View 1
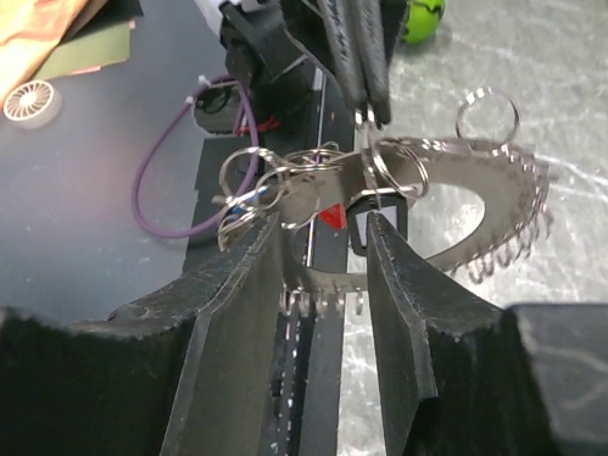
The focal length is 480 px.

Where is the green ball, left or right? right
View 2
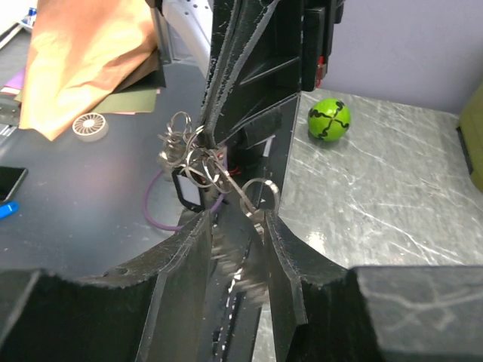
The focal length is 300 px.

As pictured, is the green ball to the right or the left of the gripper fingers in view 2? right
